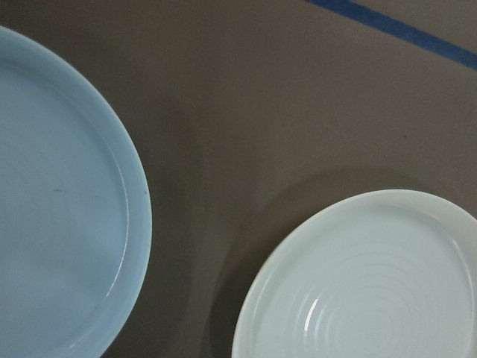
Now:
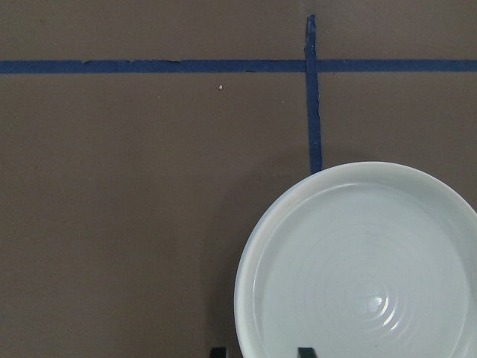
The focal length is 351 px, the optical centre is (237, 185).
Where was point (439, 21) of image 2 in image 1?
out of view
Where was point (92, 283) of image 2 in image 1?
out of view
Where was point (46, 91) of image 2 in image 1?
out of view
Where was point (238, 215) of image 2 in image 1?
out of view
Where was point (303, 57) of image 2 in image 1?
out of view
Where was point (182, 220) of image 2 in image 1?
out of view
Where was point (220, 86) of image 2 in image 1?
out of view
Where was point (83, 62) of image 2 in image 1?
out of view
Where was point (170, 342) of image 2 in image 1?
out of view
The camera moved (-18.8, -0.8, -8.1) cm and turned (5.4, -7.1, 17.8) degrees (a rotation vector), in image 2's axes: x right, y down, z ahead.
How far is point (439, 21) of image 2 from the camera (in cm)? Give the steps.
Same point in image 1: out of view, so can't triangulate
Depth: about 27.7 cm
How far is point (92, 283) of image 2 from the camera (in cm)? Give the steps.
Same point in image 1: out of view, so can't triangulate
Depth: about 24.6 cm
